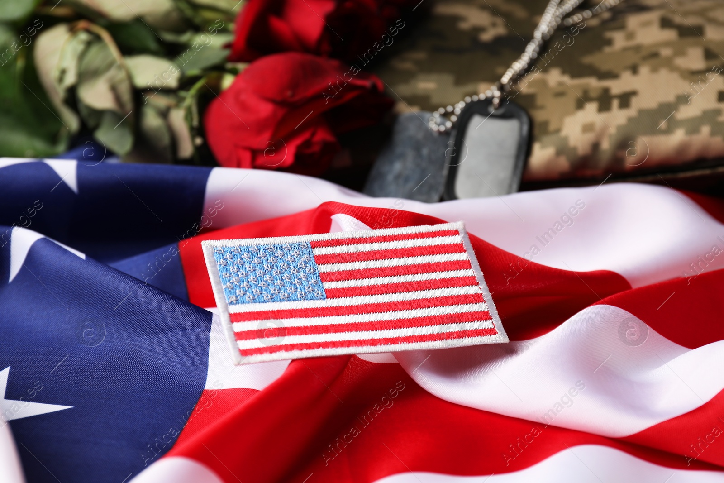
closer to camera: the embroidered flag patch or the blank dog tag seen at [487, 150]?
Answer:
embroidered flag patch
Am I right that the blank dog tag seen at [487, 150] is wider than 2 inches? Answer yes or no.
Answer:
no
How long is the embroidered flag patch, as best you can tell? Measure in inches.
Answer:
3
